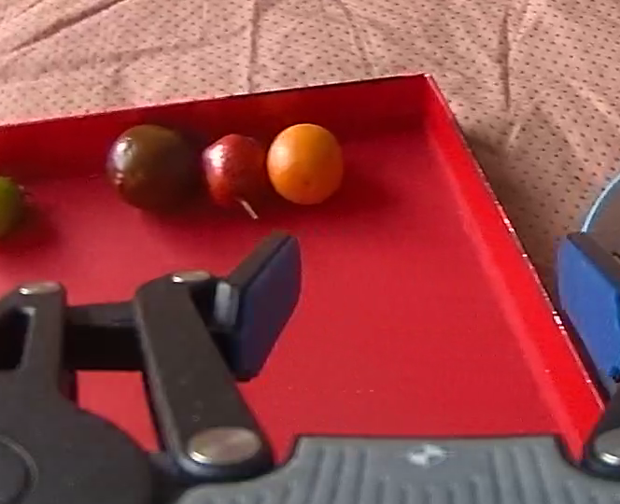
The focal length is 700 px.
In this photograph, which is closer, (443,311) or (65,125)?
(443,311)

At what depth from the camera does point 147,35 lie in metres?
0.39

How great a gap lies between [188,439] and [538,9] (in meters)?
0.38

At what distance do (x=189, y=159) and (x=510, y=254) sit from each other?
0.14m

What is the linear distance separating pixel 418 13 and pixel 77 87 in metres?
0.20

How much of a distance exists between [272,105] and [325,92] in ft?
0.08

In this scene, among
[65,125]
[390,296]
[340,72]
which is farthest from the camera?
[340,72]

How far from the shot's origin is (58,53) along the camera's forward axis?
38.0 centimetres

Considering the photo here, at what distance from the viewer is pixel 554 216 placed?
0.962 ft

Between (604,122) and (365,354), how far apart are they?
0.577 ft

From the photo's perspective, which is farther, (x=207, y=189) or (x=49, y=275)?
(x=207, y=189)

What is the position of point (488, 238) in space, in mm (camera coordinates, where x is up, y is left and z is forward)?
(5, -72, 275)

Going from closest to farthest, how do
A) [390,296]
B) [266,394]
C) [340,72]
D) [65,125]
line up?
[266,394] → [390,296] → [65,125] → [340,72]

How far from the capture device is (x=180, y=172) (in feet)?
0.96

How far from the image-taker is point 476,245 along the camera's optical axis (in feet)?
0.94

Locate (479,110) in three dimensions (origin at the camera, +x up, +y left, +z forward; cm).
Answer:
(7.0, -8.5, 33.6)

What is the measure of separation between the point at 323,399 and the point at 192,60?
0.22 meters

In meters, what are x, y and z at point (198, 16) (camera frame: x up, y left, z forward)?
(0.138, 0.070, 0.399)

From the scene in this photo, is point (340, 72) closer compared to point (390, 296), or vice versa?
point (390, 296)

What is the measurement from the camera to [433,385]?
24.9 centimetres

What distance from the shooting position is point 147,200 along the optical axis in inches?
11.48

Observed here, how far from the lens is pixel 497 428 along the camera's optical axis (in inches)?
9.28

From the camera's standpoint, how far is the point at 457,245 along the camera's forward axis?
288 mm
